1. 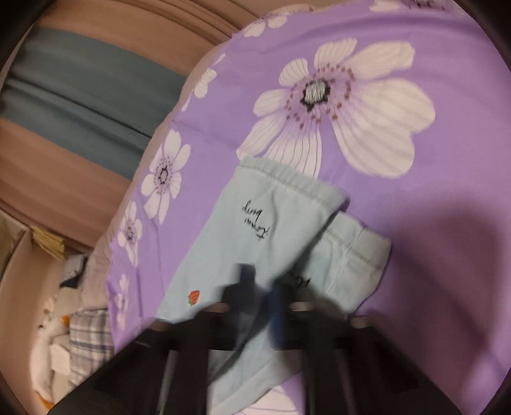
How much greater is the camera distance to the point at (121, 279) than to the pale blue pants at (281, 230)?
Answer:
by 577 millimetres
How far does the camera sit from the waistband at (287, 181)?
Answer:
It's about 134 millimetres away.
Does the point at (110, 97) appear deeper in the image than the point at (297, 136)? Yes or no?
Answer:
yes
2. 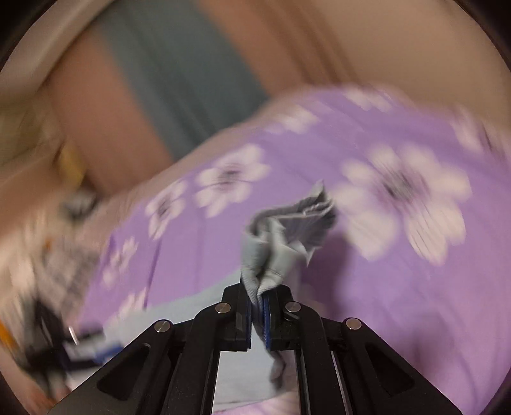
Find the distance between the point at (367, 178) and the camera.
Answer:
The point at (367, 178) sits about 292 millimetres away.
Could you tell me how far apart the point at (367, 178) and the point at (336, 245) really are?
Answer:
Just about 150 millimetres.
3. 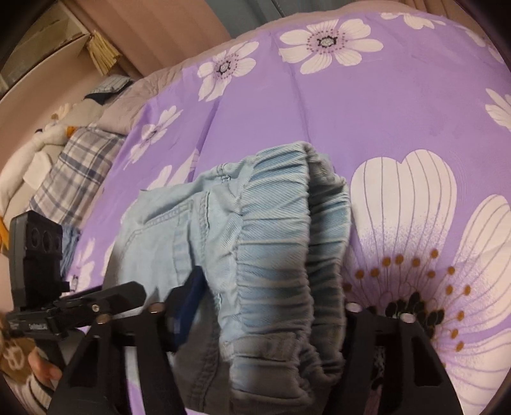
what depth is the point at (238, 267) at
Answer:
It's 81 millimetres away.
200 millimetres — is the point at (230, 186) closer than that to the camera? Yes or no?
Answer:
yes
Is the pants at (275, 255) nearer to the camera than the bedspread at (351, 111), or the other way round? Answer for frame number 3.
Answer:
Pretty sure it's the pants.
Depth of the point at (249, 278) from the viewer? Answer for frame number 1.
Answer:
It's roughly 115 millimetres from the lens.
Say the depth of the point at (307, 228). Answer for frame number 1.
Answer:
108 millimetres.
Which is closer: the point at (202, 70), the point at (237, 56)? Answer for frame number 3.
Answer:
The point at (237, 56).
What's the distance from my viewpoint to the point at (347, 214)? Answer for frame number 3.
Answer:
The point at (347, 214) sits about 101 millimetres away.
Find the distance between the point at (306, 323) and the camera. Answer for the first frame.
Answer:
Depth: 70 millimetres.
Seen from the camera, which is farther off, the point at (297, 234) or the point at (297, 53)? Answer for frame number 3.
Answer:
It would be the point at (297, 53).
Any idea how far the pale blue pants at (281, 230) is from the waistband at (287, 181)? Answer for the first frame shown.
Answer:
About 36 millimetres apart.
